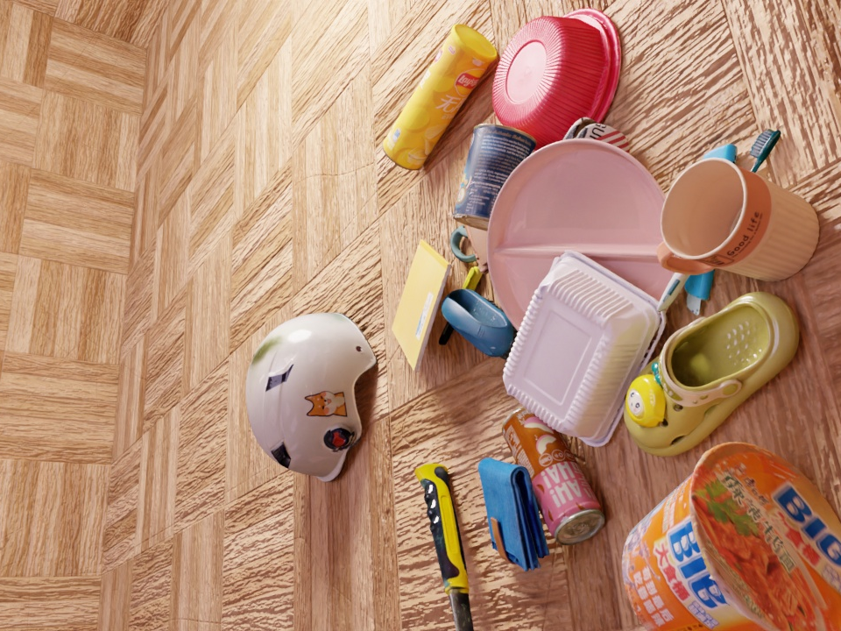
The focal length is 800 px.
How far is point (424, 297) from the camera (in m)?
1.092
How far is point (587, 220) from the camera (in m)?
0.813
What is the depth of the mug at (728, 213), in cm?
67.6
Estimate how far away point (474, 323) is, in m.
0.954
